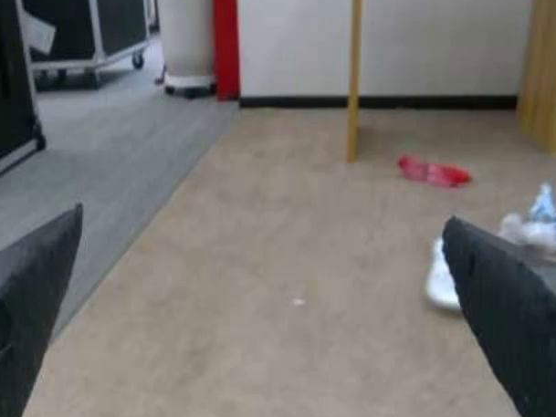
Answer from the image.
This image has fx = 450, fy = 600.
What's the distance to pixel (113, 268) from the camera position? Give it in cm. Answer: 106.8 cm
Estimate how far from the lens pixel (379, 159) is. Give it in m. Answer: 1.589 m
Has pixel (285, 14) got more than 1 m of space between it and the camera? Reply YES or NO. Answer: YES
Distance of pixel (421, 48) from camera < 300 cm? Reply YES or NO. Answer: YES
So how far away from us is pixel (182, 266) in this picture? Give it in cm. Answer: 107.3 cm
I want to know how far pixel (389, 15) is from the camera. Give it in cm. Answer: 202.4 cm
